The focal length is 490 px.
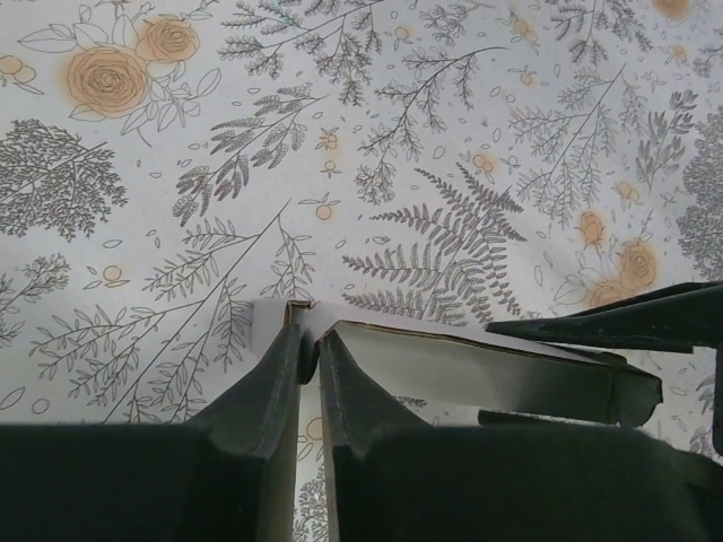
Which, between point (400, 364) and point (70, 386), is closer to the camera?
point (400, 364)

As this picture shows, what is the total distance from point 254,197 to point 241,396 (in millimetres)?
169

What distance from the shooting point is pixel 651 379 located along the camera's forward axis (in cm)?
18.2

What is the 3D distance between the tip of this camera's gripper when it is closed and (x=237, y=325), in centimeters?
8.7

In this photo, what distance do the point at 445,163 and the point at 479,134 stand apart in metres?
0.034

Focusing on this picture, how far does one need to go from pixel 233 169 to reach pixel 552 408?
7.08 inches

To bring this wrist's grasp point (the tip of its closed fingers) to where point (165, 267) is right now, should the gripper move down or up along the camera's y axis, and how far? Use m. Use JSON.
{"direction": "up", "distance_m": 0.022}

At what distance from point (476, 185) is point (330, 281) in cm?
11.1

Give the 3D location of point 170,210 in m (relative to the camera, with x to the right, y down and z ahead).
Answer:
(-0.092, -0.029, 0.227)

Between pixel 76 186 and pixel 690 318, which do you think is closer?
pixel 690 318

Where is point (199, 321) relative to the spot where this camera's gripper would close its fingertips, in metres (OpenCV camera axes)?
(-0.060, 0.003, 0.070)

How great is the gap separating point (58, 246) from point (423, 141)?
201mm

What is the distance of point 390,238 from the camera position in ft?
0.868

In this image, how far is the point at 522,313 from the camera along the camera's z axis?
0.282m

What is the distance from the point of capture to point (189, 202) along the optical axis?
231 millimetres

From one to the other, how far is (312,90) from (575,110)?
0.184 metres

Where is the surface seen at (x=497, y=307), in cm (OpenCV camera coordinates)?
(7.5, 2.0, 27.7)

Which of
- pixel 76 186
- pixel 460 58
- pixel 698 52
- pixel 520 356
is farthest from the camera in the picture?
pixel 698 52

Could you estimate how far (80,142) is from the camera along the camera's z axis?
0.221 metres

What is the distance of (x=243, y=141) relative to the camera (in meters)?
0.250

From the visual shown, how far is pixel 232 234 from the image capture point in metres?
0.235

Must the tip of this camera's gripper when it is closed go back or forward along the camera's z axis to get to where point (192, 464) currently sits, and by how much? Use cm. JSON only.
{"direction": "back", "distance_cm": 10.8}

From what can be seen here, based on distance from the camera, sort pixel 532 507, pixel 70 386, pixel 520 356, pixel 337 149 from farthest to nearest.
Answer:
pixel 337 149 → pixel 70 386 → pixel 520 356 → pixel 532 507

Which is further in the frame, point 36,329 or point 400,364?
point 36,329

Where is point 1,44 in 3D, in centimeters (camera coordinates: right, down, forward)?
(-17.4, -11.0, 21.9)

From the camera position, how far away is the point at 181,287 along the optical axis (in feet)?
0.721

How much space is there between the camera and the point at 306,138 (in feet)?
0.864
